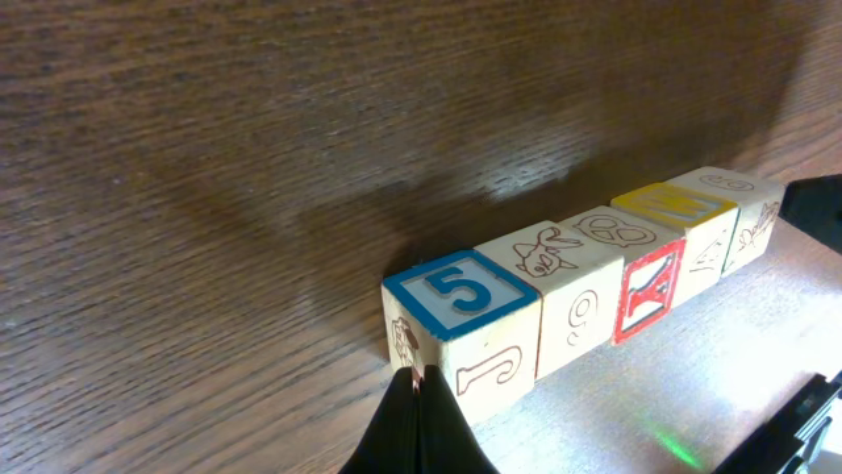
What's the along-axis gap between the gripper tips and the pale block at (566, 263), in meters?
Approximately 0.028 m.

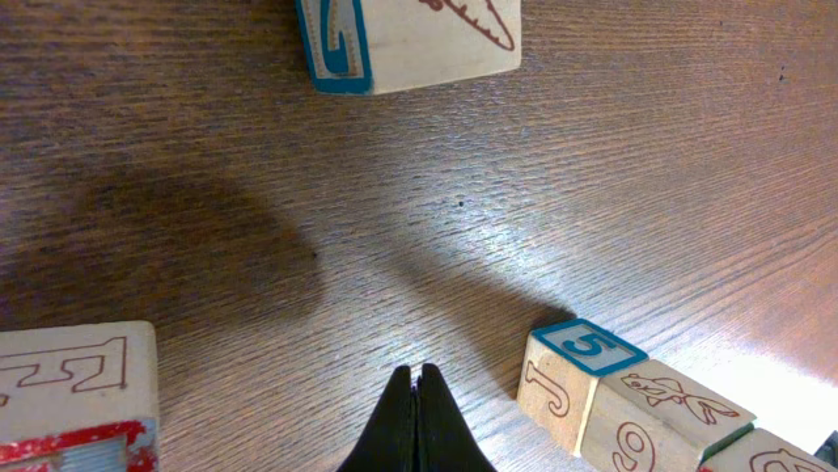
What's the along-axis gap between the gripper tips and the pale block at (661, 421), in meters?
Approximately 0.008 m.

